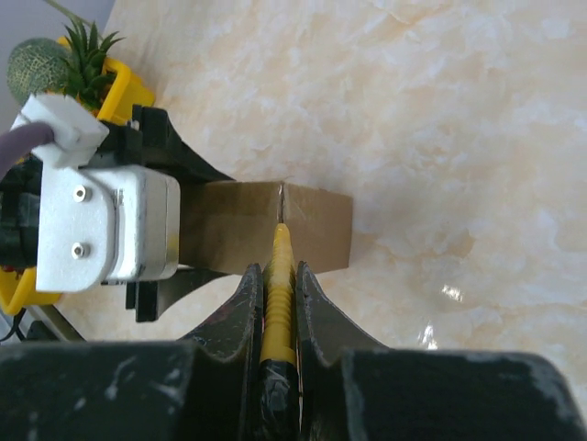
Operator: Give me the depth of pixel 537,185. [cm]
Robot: It's about 24.0 cm away.
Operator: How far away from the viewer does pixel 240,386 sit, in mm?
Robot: I'd say 60 mm.
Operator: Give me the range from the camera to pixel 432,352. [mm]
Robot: Roughly 34 mm.
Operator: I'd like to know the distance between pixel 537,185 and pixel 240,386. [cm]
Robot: Roughly 25.5 cm.
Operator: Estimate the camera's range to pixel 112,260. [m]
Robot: Its depth is about 0.126 m.
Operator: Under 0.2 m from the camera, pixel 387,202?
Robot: no
